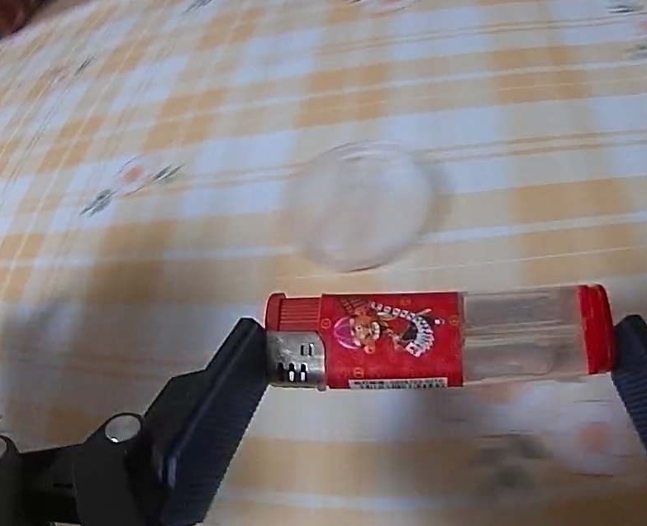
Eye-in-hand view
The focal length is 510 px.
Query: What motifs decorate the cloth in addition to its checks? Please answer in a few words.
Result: Small flowers with leaves.
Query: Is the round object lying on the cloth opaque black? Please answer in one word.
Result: No.
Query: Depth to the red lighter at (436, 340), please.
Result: 11.2 cm
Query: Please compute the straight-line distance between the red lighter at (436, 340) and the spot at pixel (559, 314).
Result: 3.0 cm
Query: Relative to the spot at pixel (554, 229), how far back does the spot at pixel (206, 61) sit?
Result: 15.1 cm
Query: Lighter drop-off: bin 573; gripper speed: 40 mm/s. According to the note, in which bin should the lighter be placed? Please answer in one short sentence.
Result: The lighter should be placed in bin 573.
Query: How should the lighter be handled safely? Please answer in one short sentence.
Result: Grip it gently by its sides, and keep it away from heat and flames.
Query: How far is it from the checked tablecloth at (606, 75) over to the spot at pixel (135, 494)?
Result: 26.8 cm
